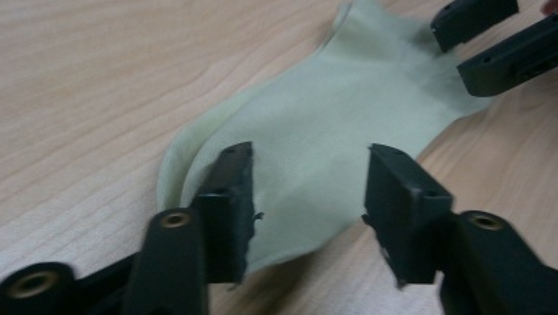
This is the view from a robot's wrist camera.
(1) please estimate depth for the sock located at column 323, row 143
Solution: The distance from the camera to the sock located at column 323, row 143 is 12.7 centimetres.
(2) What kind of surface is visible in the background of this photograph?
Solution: The surface is light brown with a visible wood grain.
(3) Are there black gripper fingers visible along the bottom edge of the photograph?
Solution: Yes, there are.
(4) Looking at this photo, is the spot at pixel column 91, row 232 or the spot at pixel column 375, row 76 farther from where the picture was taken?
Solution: Measured from the camera, the farther of the spot at pixel column 91, row 232 and the spot at pixel column 375, row 76 is the spot at pixel column 375, row 76.
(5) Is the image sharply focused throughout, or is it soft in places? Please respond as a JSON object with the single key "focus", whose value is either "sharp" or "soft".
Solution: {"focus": "soft"}
